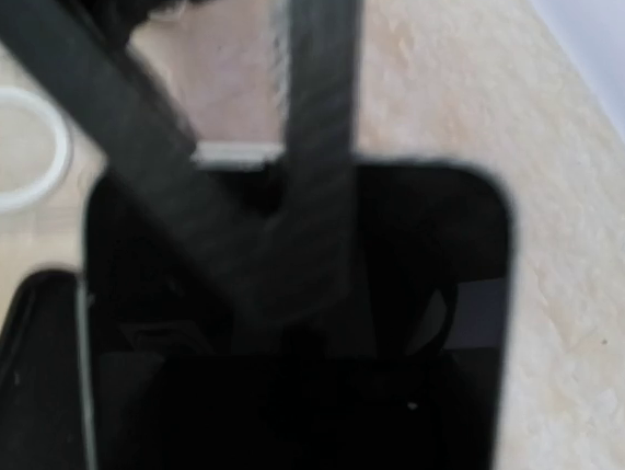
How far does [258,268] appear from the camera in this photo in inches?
3.10

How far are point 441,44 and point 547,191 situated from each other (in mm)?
124

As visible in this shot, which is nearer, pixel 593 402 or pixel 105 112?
pixel 105 112

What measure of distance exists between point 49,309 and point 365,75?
0.717 feet

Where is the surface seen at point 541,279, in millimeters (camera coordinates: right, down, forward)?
(135, 27, 317)

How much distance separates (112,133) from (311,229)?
0.030 meters

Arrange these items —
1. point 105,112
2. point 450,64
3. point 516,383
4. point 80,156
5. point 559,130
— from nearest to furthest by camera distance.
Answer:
point 105,112, point 80,156, point 516,383, point 450,64, point 559,130

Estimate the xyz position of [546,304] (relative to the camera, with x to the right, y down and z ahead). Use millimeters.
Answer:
(136, 40, 311)

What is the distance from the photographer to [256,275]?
0.259 feet

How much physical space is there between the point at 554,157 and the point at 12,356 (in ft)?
1.172

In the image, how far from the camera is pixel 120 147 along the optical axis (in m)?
0.072

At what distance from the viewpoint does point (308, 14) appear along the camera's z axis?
0.068m

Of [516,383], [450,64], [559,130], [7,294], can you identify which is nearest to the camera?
[7,294]

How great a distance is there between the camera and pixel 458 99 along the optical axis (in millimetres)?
353

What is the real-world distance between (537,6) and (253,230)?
0.545 metres

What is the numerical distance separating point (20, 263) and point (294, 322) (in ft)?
0.488

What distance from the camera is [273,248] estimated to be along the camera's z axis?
0.078 m

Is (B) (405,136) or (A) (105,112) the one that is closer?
(A) (105,112)

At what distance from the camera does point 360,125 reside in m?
0.299

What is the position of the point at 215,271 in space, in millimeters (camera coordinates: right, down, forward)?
(-14, 5, 78)

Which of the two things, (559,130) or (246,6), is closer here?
(246,6)

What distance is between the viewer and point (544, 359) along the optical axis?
11.48 inches

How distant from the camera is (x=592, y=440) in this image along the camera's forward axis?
28.4 centimetres
